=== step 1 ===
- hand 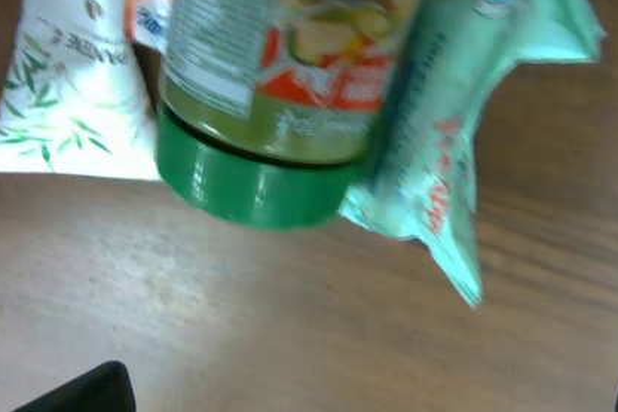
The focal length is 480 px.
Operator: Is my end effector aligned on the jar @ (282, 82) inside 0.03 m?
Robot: No.
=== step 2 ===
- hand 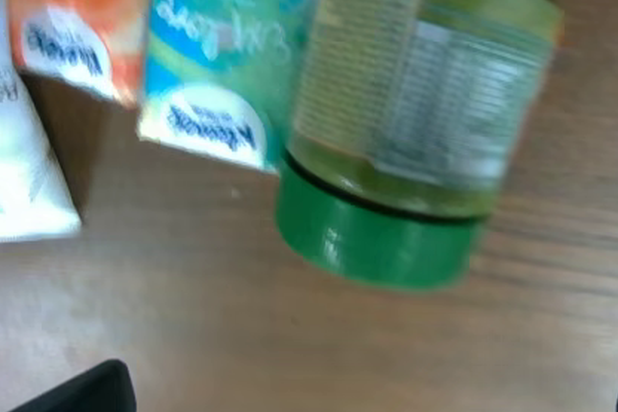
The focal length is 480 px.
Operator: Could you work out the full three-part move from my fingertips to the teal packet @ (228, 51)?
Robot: It's 0.045 m to the left, 0.055 m up and 0.084 m forward.
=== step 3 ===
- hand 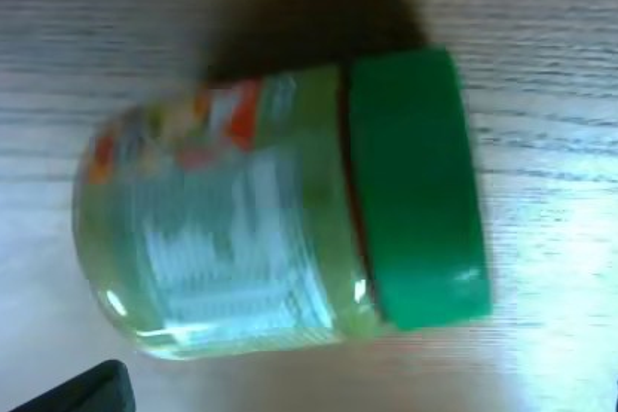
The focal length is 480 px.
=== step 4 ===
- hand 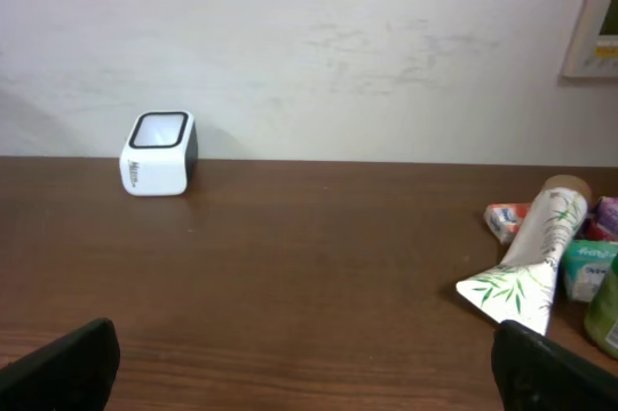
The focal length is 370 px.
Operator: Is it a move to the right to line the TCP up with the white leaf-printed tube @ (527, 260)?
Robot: Yes.
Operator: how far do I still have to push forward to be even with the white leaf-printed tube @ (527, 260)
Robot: Roughly 0.224 m ahead of the tips.
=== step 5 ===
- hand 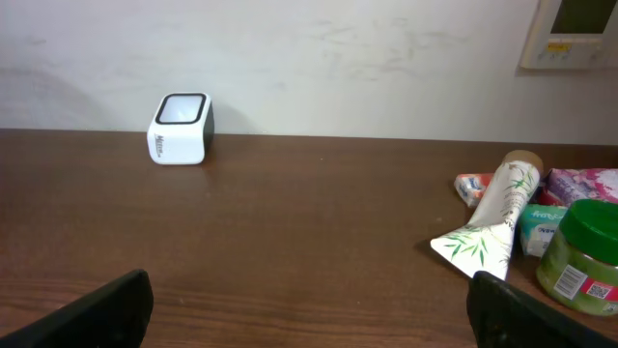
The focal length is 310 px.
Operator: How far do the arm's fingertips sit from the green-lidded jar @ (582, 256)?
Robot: It measures 0.287 m.
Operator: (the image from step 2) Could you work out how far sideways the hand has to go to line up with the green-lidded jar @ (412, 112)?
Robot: For the green-lidded jar @ (412, 112): 0.010 m to the right.
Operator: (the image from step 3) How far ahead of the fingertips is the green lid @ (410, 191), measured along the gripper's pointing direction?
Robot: The green lid @ (410, 191) is 0.013 m ahead.
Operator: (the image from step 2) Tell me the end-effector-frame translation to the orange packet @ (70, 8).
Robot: Go 0.095 m to the left, 0.067 m up and 0.091 m forward.
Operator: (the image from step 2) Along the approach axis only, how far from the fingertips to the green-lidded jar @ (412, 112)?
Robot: Around 0.044 m forward.
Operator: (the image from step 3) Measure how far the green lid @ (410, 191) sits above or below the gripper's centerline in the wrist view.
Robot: Just 0.037 m up.
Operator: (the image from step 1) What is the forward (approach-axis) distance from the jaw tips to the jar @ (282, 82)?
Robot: About 0.054 m along the axis.
